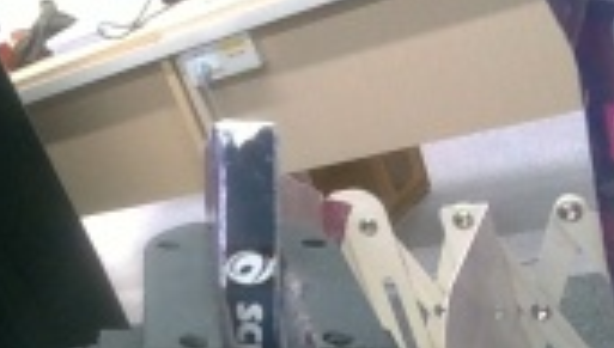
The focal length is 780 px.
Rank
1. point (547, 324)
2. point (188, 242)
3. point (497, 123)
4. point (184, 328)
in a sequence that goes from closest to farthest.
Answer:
point (184, 328), point (188, 242), point (547, 324), point (497, 123)

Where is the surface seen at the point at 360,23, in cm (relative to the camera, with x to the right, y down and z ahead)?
(9.6, -29.0, 158.7)

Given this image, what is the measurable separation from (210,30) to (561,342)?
135.0 centimetres

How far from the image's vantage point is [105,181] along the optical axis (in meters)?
1.919

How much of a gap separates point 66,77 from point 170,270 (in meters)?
1.794

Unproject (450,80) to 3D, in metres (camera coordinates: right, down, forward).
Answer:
(0.268, -0.178, 1.609)

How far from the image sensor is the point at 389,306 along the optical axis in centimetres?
42.7

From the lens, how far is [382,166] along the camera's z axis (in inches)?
81.68

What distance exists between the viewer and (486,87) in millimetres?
1602

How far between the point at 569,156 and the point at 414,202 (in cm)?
39.8

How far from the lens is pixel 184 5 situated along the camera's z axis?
1.801m

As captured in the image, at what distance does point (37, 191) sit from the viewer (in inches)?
64.65

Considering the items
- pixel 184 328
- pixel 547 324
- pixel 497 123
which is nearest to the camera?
pixel 184 328

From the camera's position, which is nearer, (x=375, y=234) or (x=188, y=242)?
(x=188, y=242)

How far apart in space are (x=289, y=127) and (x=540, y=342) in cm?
135.5

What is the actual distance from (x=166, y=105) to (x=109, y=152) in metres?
0.219

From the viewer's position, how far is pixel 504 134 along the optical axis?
2.394 m

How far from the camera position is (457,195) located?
2161 millimetres

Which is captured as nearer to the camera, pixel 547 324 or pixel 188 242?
pixel 188 242

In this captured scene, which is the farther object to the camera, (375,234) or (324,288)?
(375,234)

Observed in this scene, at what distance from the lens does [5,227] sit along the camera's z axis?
166.4 cm

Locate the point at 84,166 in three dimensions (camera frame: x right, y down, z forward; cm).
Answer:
(-56.0, -2.0, 191.2)

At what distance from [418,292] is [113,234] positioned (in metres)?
2.361
